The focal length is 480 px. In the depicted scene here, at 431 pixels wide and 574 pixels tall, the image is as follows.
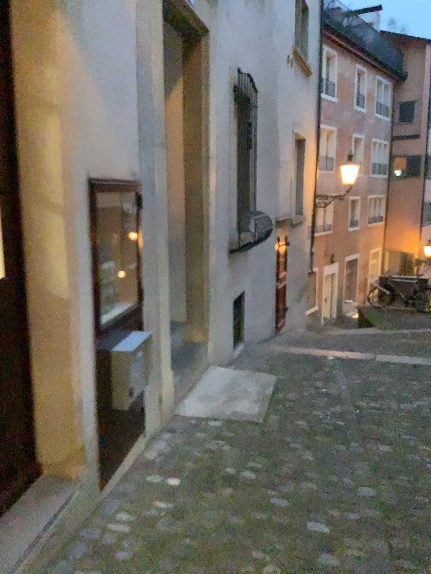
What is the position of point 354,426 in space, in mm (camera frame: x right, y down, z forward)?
(1020, 1059, 3514)

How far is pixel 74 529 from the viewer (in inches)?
80.7

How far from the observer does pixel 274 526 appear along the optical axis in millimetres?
2189

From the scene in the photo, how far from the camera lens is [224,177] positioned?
4824 millimetres

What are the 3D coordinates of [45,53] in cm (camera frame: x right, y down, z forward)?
(-64, -86, 183)

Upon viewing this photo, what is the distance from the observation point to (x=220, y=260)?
486 centimetres

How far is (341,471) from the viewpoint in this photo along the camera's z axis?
281 centimetres

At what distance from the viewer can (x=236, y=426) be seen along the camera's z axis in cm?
336

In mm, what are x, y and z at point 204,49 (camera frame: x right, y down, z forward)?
(-90, -2033, 4238)

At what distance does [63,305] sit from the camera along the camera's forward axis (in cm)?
203

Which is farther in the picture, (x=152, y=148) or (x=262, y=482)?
(x=152, y=148)

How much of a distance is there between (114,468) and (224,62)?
379cm

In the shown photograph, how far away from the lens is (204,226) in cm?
448

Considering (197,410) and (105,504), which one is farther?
(197,410)

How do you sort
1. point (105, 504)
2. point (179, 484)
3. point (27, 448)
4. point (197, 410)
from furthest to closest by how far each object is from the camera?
point (197, 410) → point (179, 484) → point (105, 504) → point (27, 448)

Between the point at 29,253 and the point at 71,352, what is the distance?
45 cm

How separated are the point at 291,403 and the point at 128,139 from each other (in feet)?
8.14

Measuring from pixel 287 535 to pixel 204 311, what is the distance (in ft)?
9.10

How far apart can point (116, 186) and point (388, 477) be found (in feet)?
7.26

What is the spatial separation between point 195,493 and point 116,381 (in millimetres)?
703

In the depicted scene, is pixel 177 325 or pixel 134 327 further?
pixel 177 325

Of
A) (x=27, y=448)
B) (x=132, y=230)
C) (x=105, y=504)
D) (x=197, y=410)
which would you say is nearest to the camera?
(x=27, y=448)

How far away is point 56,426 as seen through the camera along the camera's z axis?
2.12m
